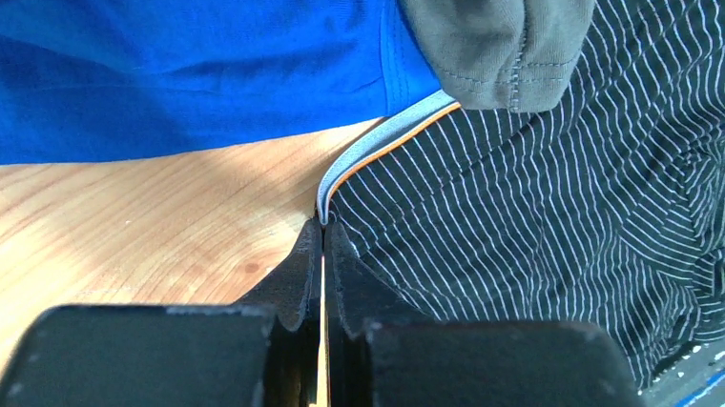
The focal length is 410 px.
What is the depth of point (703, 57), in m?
0.188
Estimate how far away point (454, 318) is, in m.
0.214
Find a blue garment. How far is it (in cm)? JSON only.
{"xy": [105, 54], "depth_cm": 9.8}
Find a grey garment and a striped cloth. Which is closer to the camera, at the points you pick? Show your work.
Grey garment: pixel (496, 2), depth ~ 9.8 cm
Striped cloth: pixel (529, 216), depth ~ 20.0 cm
Depths: 9.8 < 20.0
Closer to the camera: grey garment
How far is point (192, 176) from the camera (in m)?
0.143
